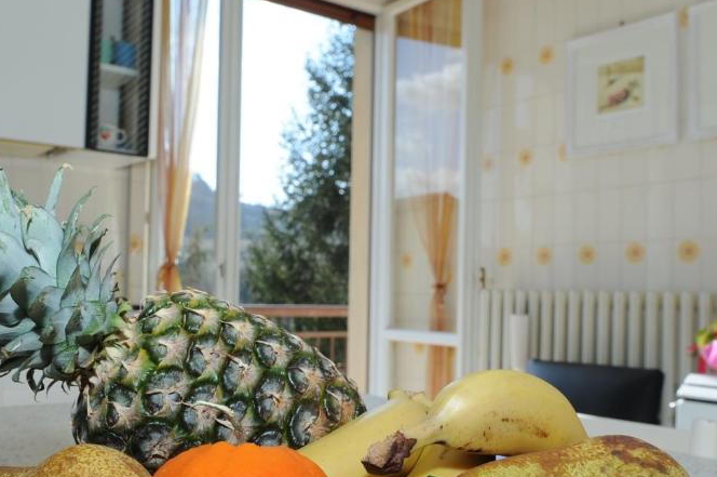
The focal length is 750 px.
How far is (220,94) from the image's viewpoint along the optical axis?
338 centimetres

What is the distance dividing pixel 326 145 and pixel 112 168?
283 cm

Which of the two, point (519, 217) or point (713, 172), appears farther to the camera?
point (519, 217)

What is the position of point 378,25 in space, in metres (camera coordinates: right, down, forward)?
(0.12, -1.37, 4.92)

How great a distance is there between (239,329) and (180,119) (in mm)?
2829

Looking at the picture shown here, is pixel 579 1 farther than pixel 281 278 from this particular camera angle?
No

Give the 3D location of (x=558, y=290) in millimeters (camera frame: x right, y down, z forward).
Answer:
(969, 254, 3693)

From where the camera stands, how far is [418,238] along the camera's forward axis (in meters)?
4.55

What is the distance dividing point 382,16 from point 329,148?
1453 millimetres

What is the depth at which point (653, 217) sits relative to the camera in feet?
11.5

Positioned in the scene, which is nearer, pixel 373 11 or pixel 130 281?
pixel 130 281

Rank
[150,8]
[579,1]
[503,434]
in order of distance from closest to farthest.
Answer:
[503,434] → [150,8] → [579,1]

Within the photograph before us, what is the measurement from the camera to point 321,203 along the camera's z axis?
6072 millimetres

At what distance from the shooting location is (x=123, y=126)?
3.35 metres

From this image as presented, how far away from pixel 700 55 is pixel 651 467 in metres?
3.30

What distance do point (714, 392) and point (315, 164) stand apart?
13.1ft

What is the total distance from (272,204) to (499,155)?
2216 mm

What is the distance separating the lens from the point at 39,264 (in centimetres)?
63

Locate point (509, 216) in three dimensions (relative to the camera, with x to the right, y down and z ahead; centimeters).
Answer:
(81, -11, 409)

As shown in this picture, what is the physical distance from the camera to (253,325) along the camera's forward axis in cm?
69

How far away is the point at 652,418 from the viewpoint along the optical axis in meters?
3.06

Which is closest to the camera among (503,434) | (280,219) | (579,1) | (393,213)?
(503,434)

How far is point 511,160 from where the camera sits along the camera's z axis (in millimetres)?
4133
